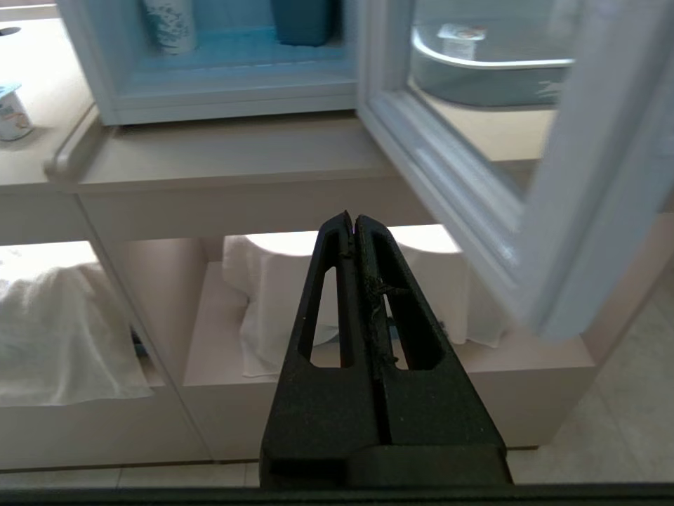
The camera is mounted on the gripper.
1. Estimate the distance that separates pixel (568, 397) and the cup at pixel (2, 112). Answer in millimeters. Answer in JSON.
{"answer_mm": 1146}
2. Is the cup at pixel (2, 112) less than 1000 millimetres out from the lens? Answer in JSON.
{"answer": true}
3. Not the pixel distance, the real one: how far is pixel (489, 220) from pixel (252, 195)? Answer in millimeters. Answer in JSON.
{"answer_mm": 301}
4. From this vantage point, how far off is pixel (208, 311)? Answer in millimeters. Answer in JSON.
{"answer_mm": 1011}
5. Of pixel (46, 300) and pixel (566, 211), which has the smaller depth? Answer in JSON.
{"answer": "pixel (566, 211)"}
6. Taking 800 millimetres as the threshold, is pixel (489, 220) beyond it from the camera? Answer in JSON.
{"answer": false}
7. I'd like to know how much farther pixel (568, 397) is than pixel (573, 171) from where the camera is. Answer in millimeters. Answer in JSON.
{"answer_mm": 746}
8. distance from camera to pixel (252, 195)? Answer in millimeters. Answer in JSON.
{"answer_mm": 566}
